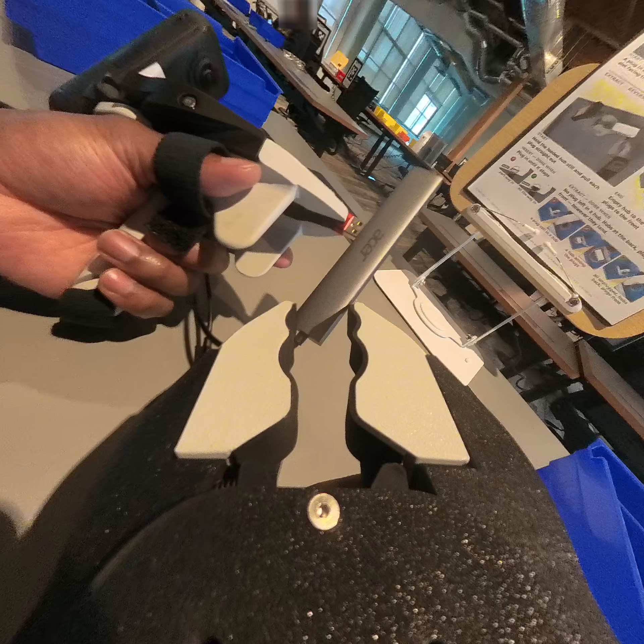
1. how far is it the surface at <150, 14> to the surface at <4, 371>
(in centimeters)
Looks like 41 centimeters.
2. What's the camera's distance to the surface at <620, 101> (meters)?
I'd estimate 0.35 meters.
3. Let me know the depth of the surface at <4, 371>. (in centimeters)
Roughly 14 centimeters from the viewpoint.
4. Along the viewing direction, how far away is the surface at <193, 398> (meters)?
0.07 meters.
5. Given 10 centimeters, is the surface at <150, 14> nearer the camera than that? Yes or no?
No.
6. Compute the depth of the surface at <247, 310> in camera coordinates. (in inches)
10 inches.
